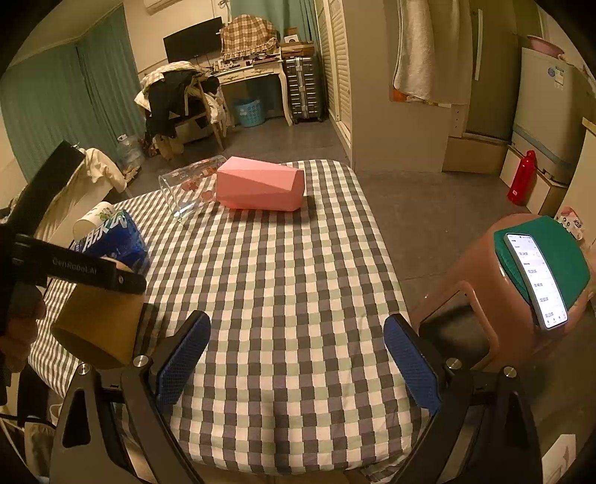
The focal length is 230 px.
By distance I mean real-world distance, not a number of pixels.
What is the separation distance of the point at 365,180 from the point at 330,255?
1135 mm

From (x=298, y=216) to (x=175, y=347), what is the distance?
0.214 m

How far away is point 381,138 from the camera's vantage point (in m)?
1.097

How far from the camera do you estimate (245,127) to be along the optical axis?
2.247m

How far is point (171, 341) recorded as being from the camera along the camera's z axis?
75 millimetres

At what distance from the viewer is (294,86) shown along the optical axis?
1783 millimetres

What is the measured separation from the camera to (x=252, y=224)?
0.883 ft

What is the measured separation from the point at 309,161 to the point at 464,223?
0.987 meters

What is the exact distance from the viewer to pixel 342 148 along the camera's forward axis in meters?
1.555

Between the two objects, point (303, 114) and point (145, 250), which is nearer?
point (145, 250)

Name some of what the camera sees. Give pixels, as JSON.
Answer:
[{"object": "brown stool", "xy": [514, 298]}, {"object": "cup", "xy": [99, 328]}, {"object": "phone", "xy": [536, 279]}]

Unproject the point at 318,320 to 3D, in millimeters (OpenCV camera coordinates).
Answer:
(16, 56, 178)

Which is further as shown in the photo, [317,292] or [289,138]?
[289,138]

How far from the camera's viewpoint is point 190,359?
0.080 metres

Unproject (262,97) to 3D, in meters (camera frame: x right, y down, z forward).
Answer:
(-0.394, -1.695, 2.132)

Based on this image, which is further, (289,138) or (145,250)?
(289,138)

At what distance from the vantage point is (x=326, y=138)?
68.02 inches

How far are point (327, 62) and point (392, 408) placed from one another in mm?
2310
